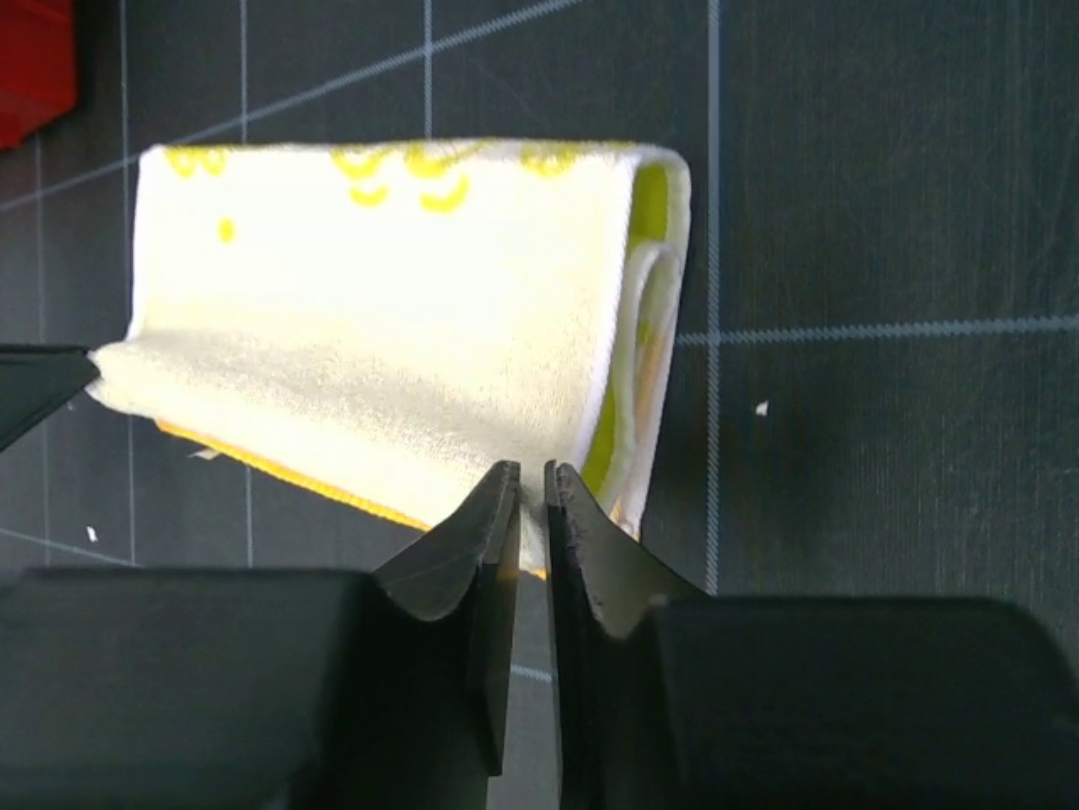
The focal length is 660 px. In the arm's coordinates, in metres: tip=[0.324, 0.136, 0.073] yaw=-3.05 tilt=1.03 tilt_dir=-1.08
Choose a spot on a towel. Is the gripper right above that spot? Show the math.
Towel: pixel (376, 321)
Where the gripper would land: (606, 474)
Error right in the image ≈ -0.081 m
Error up in the image ≈ 0.048 m
Image right, in the arm's axes = (cos(yaw), sin(yaw)) = (cos(-3.05), sin(-3.05)) = (-0.996, -0.091)
Image up, in the arm's axes = (-sin(yaw), cos(yaw)) = (0.091, -0.996)
Move = error right × image right + error up × image up = -0.081 × (-0.996, -0.091) + 0.048 × (0.091, -0.996) = (0.085, -0.040) m
Goal = tip + move = (0.324, 0.136) + (0.085, -0.040) = (0.409, 0.096) m
Length of the move = √(0.085² + (-0.040)²) = 0.094 m
Lined up (within 0.02 m)? 0.094 ≥ 0.02, so no
